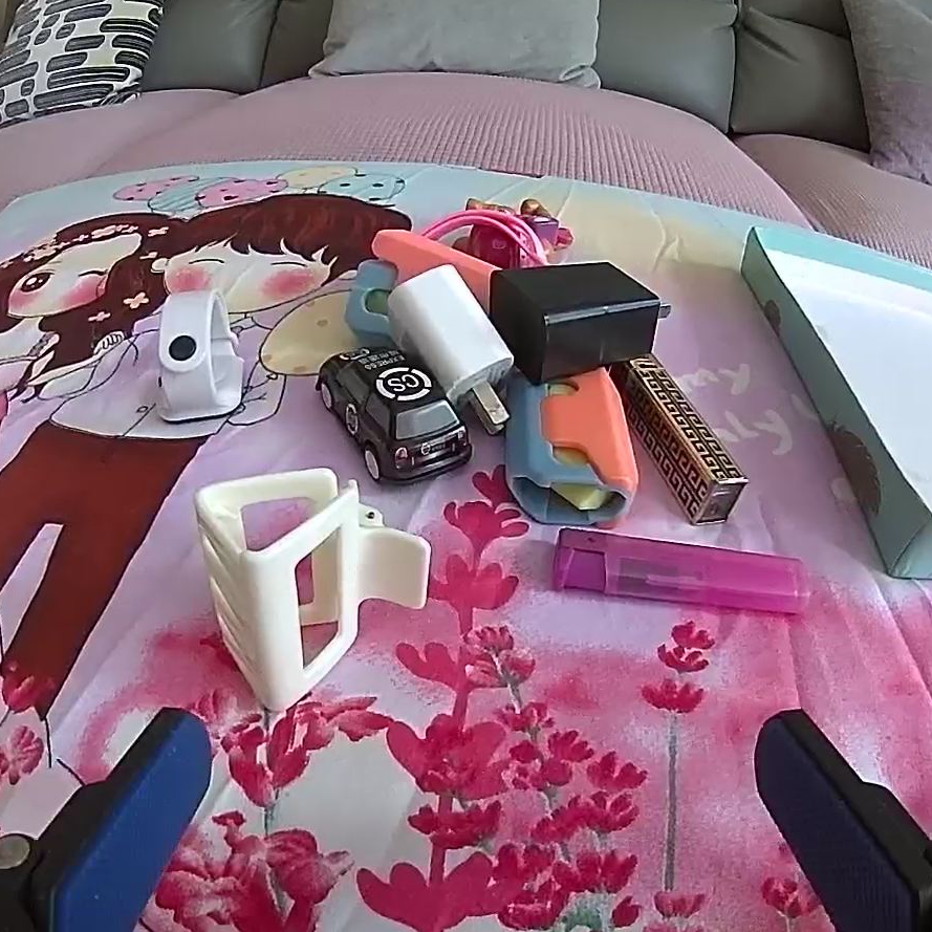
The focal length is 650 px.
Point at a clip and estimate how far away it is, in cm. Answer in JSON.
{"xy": [572, 469], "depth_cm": 19.2}
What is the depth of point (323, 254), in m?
0.309
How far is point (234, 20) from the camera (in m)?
0.792
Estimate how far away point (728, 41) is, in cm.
77.7
